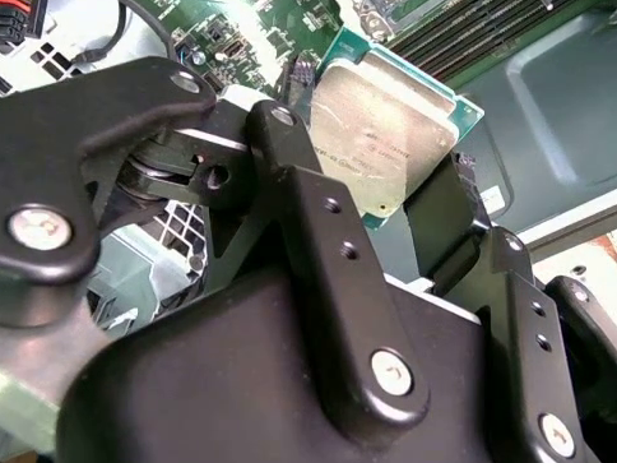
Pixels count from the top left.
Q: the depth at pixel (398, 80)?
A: 149 millimetres
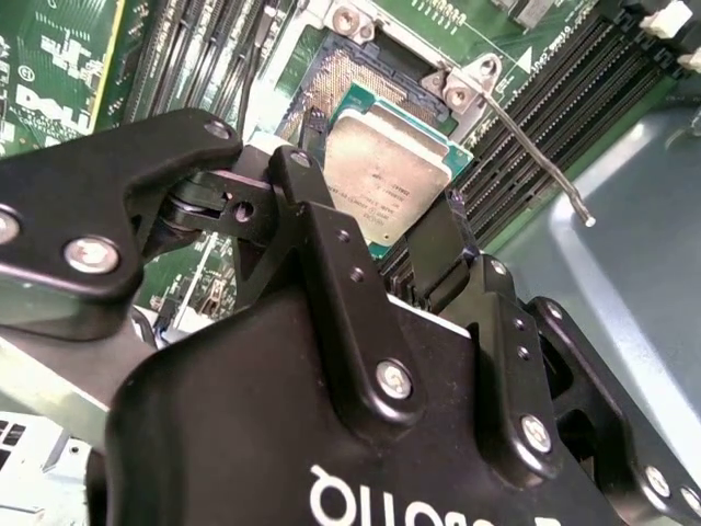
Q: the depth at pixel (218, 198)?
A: 106 millimetres
